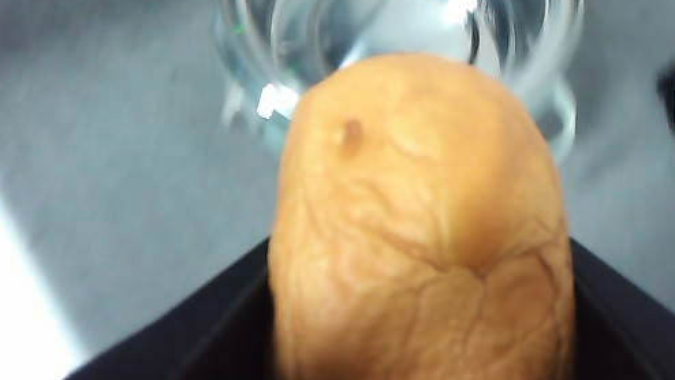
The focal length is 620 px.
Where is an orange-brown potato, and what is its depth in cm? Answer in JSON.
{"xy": [424, 291], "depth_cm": 8.1}
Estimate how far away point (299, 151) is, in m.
0.094
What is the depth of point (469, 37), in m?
0.514
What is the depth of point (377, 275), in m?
0.081
